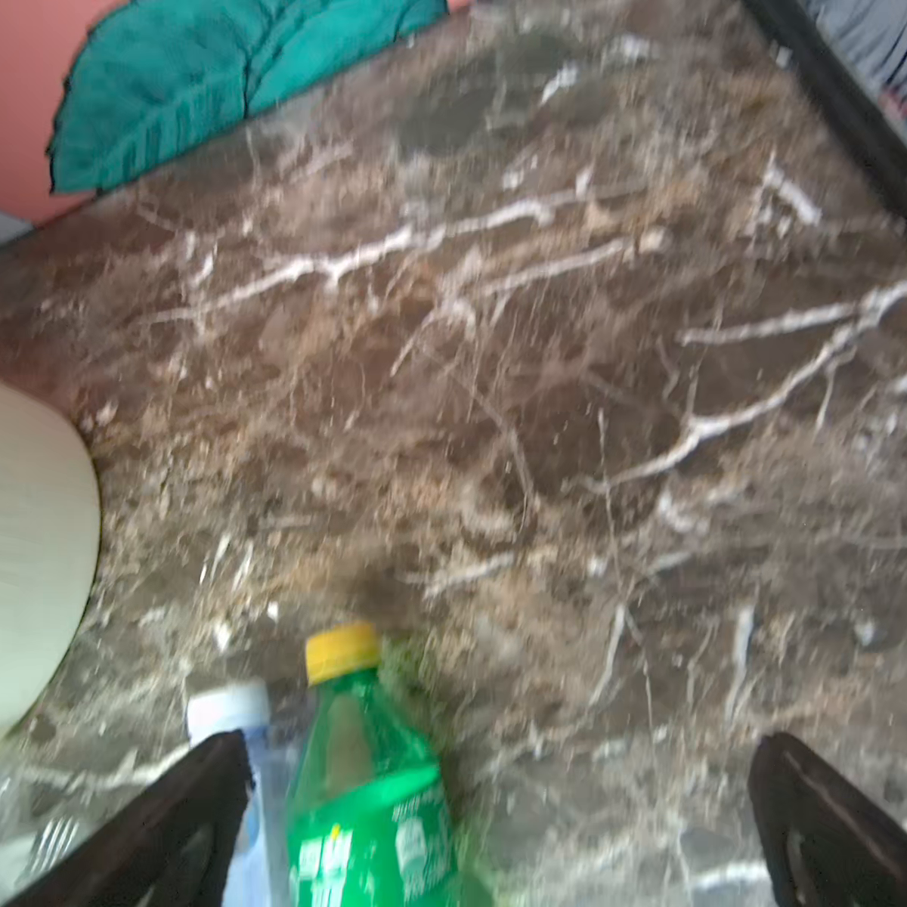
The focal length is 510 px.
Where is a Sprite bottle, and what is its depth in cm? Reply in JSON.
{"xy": [369, 826], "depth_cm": 18.1}
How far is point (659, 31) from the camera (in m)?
0.315
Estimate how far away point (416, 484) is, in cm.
27.2
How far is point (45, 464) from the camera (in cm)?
28.5
